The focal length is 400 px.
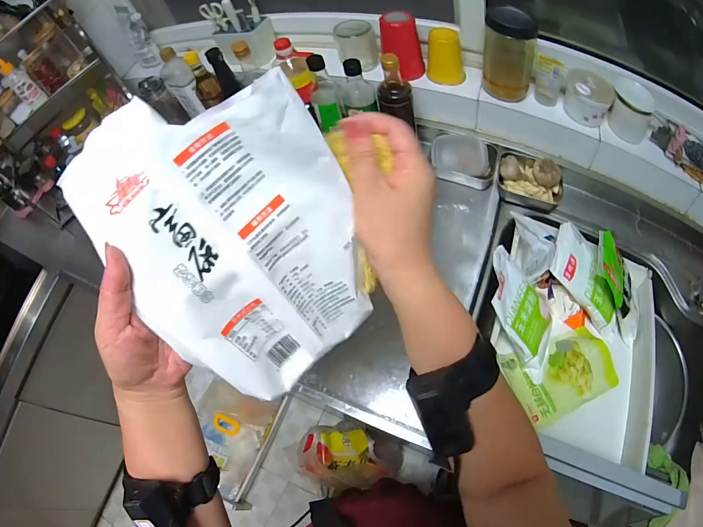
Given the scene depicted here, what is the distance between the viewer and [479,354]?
11.54 inches

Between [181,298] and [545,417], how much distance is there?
20.98 inches

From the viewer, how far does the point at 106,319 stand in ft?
0.716

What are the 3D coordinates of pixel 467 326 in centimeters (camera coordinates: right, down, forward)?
(8.9, 4.5, 29.6)

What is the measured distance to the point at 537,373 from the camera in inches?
22.35

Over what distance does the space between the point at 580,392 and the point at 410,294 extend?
1.461 feet

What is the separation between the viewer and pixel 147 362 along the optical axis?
0.242m

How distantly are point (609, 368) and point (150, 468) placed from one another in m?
0.648

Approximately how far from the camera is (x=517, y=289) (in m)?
0.575

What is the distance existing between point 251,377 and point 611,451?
571 millimetres

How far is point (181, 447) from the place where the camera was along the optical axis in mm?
265

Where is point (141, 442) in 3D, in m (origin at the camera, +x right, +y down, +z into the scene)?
(-0.158, 0.135, 0.255)

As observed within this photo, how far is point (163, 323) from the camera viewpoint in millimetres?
249

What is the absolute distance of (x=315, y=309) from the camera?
0.318 m

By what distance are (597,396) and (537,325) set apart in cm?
15.6

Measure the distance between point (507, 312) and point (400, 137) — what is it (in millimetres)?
363

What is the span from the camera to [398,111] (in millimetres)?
658

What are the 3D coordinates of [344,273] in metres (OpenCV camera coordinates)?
(-0.005, 0.008, 0.316)
